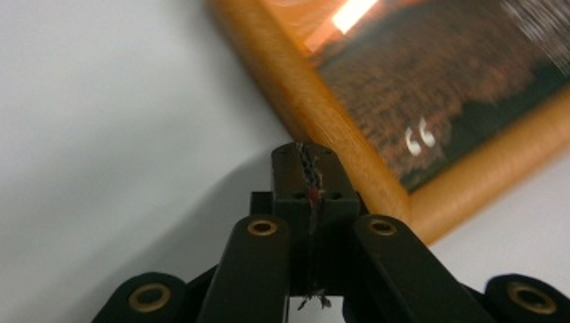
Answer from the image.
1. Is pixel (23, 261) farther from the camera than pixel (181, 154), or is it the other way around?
pixel (181, 154)
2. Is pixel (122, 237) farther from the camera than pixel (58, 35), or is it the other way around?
pixel (58, 35)
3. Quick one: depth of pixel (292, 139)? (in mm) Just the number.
116
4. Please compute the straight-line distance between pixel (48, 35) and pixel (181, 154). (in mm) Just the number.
65
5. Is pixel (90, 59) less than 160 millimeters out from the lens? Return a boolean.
true
